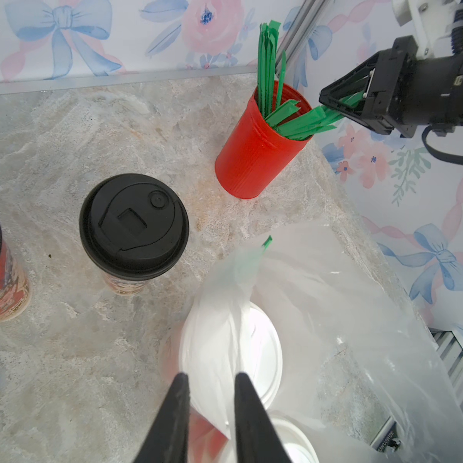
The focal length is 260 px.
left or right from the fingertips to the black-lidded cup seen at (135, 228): left
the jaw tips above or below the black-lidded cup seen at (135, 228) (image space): below
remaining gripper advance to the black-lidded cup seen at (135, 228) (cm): 12.3
